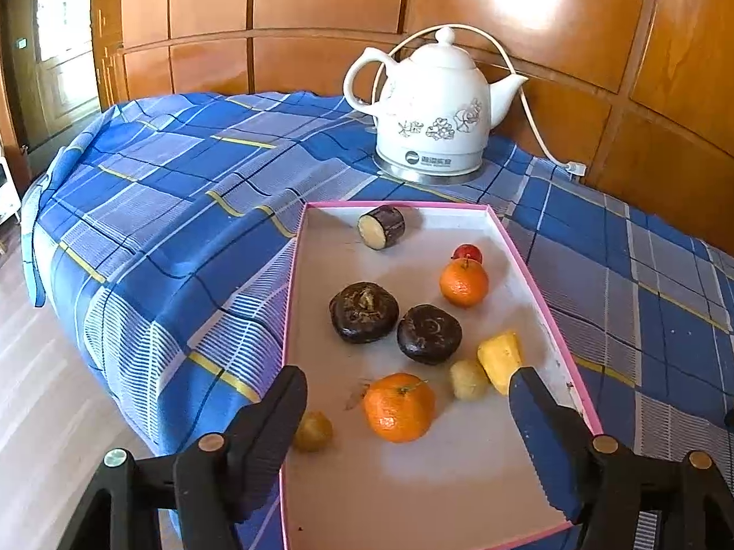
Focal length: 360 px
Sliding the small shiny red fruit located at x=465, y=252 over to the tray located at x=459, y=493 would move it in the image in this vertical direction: down.
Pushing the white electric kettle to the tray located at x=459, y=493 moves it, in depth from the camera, closer
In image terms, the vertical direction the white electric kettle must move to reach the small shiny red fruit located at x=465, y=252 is down.
